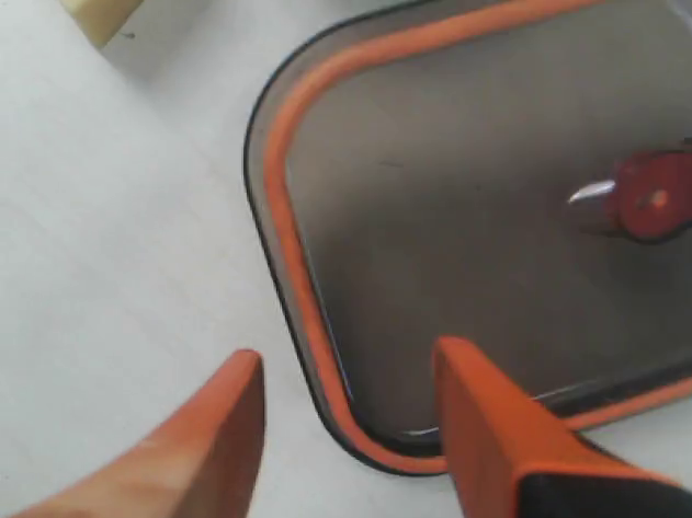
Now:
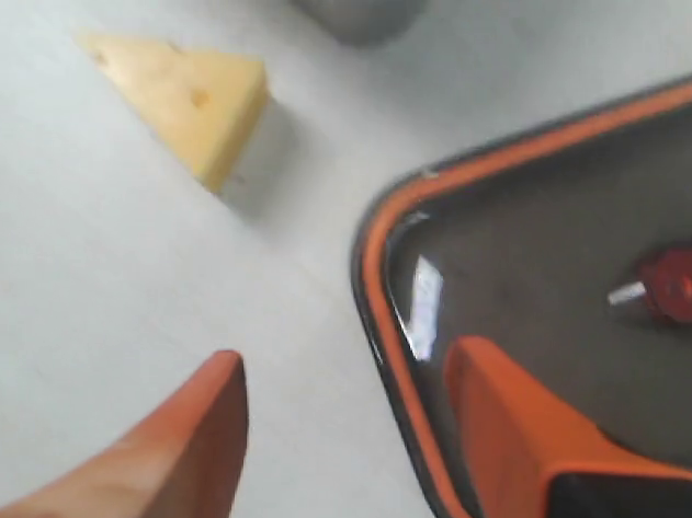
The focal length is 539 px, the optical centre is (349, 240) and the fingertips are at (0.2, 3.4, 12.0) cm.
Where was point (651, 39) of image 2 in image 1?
out of view
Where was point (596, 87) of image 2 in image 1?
out of view
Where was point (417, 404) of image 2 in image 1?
[317, 325]
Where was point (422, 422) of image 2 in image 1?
[321, 341]
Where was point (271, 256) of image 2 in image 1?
[159, 129]
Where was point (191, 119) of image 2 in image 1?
out of view
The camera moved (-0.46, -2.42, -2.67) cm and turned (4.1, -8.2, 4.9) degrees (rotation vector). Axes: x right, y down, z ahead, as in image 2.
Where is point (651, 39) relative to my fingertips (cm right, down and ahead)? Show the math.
In image 1: out of view, so can't triangulate
Estimated depth ≈ 24.3 cm
Right of the camera ≈ 13.5 cm
Down from the camera ≈ -8.9 cm
From the fingertips = (right, down, depth) - fingertips = (13.5, -8.9, 24.3) - (0.2, 3.4, 12.0) = (13.3, -12.3, 12.3) cm
If I closed now, would that point be between the fingertips? no
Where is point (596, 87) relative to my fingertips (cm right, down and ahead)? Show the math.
In image 1: out of view, so can't triangulate
Estimated depth ≈ 24.0 cm
Right of the camera = (x - centre x) × depth / focal length = (596 - 349) × 24.0 / 539 = 11.0 cm
Down from the camera = (y - centre y) × depth / focal length = (87 - 240) × 24.0 / 539 = -6.8 cm
From the fingertips = (right, down, depth) - fingertips = (11.0, -6.8, 24.0) - (0.2, 3.4, 12.0) = (10.8, -10.2, 12.0) cm
If I closed now, would that point be between the fingertips? no
